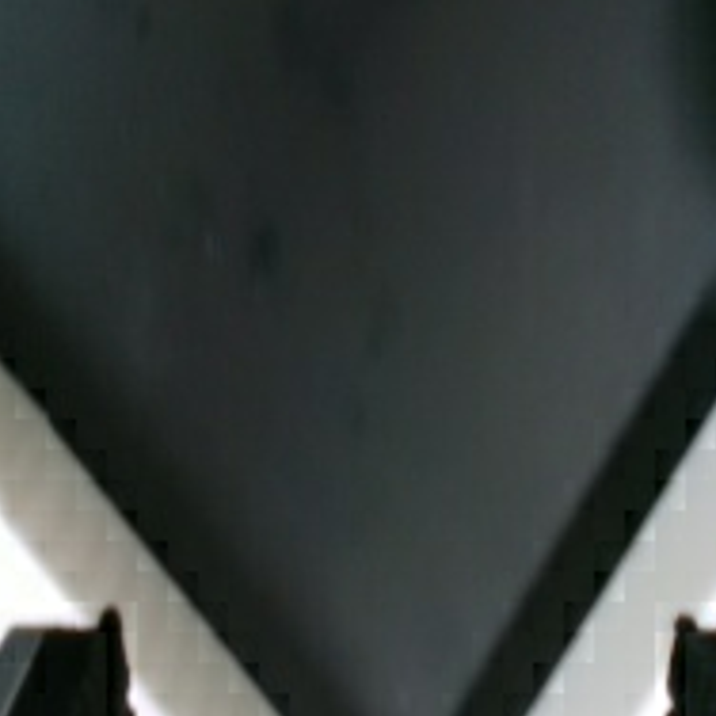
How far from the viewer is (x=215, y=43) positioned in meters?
0.161

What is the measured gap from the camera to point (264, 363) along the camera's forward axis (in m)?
0.178

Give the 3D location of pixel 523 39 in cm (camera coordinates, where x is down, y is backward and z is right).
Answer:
(-4.8, -16.3, 4.5)

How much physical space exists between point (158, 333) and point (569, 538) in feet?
0.428

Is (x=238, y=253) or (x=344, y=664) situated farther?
(x=344, y=664)

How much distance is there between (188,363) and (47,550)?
0.150ft

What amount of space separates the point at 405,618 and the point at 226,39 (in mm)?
113

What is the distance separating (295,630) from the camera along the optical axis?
19.4 centimetres

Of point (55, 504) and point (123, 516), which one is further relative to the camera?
point (123, 516)

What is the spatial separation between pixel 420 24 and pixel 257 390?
7.5cm

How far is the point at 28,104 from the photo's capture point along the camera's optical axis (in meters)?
0.163

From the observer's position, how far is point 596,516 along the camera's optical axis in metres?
0.189

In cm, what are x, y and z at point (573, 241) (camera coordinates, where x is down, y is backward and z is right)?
(-1.9, -17.3, 6.2)

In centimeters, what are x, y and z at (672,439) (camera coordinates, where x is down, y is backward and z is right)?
(1.4, -18.5, 9.6)

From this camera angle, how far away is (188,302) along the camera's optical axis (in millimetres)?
174

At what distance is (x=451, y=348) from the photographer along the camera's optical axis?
0.178 metres

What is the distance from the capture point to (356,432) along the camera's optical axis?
182 mm

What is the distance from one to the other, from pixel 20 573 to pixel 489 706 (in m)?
0.142

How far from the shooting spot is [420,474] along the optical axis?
0.185 metres

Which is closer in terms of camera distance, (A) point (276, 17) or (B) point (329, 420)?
(A) point (276, 17)

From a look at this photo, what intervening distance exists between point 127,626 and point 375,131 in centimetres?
10.1
